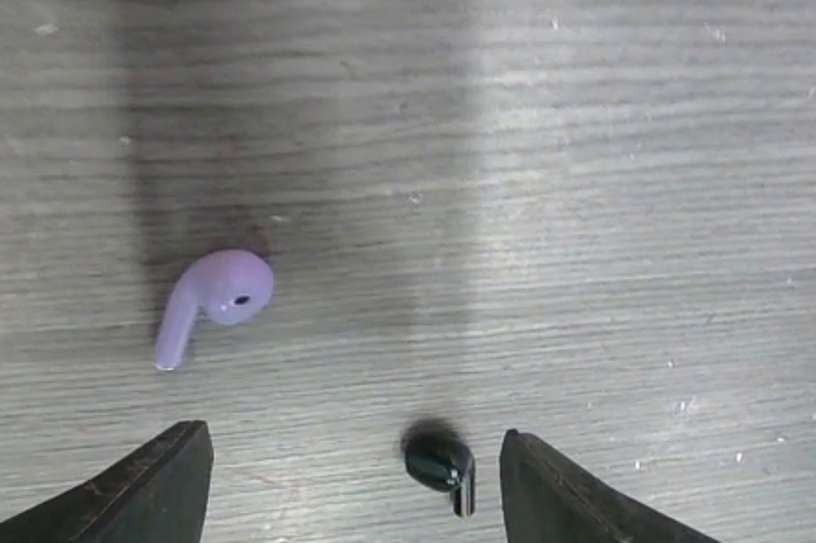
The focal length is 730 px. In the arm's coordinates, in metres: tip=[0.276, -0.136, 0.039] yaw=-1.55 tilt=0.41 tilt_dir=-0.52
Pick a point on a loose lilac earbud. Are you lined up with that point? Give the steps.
Loose lilac earbud: pixel (214, 302)
Where the gripper would land: (329, 372)
Error right in the image ≈ -0.025 m
Error up in the image ≈ 0.022 m
Image right, in the arm's axes = (cos(yaw), sin(yaw)) = (cos(-1.55), sin(-1.55)) = (0.021, -1.000)
Image up, in the arm's axes = (-sin(yaw), cos(yaw)) = (1.000, 0.021)
Move = error right × image right + error up × image up = -0.025 × (0.021, -1.000) + 0.022 × (1.000, 0.021) = (0.021, 0.025) m
Goal = tip + move = (0.276, -0.136) + (0.021, 0.025) = (0.297, -0.111) m
Distance to move = √(0.021² + 0.025²) = 0.033 m
Lined up (within 0.02 m)? 0.033 ≥ 0.02, so no
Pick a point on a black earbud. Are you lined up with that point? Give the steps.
Black earbud: pixel (441, 462)
Where the gripper would land: (329, 372)
Error right in the image ≈ 0.026 m
Error up in the image ≈ -0.026 m
Image right, in the arm's axes = (cos(yaw), sin(yaw)) = (cos(-1.55), sin(-1.55)) = (0.021, -1.000)
Image up, in the arm's axes = (-sin(yaw), cos(yaw)) = (1.000, 0.021)
Move = error right × image right + error up × image up = 0.026 × (0.021, -1.000) + (-0.026) × (1.000, 0.021) = (-0.025, -0.027) m
Goal = tip + move = (0.276, -0.136) + (-0.025, -0.027) = (0.251, -0.163) m
Distance to move = √((-0.025)² + (-0.027)²) = 0.037 m
Lined up (within 0.02 m)? 0.037 ≥ 0.02, so no
